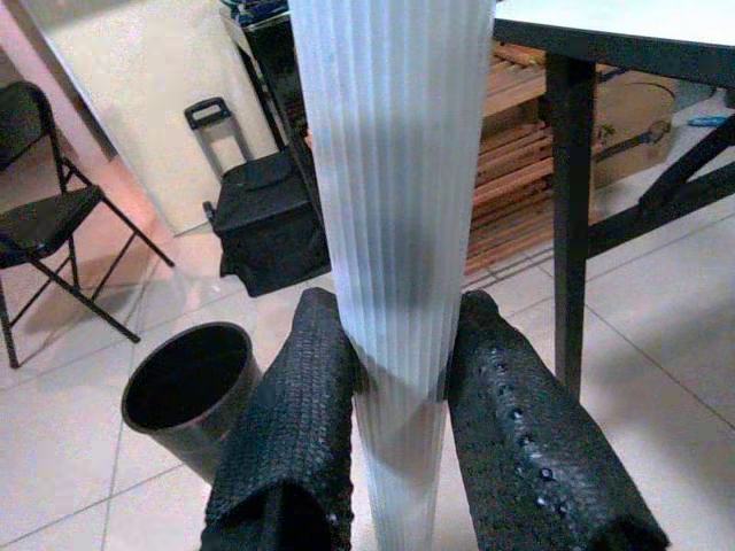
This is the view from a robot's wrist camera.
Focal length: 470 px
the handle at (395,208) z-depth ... 0.060 meters
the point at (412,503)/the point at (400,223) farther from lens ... the point at (412,503)
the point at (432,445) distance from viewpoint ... 0.105 meters
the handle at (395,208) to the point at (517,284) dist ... 1.086 meters
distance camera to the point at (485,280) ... 1.129 meters
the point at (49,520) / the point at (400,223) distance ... 1.302 meters
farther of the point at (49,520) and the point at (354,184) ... the point at (49,520)
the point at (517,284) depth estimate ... 1.087 meters
